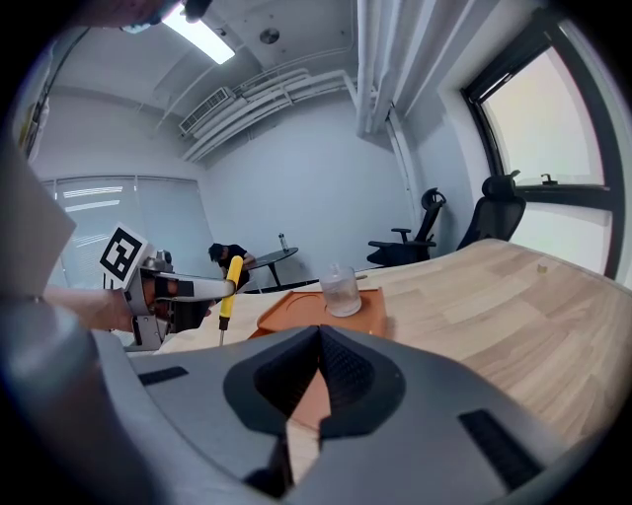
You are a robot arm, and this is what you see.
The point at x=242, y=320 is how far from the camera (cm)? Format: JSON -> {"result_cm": 47}
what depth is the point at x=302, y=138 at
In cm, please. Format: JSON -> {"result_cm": 181}
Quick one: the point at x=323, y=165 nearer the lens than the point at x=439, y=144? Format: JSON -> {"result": false}
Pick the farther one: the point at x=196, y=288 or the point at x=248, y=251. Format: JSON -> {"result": "point at x=248, y=251"}
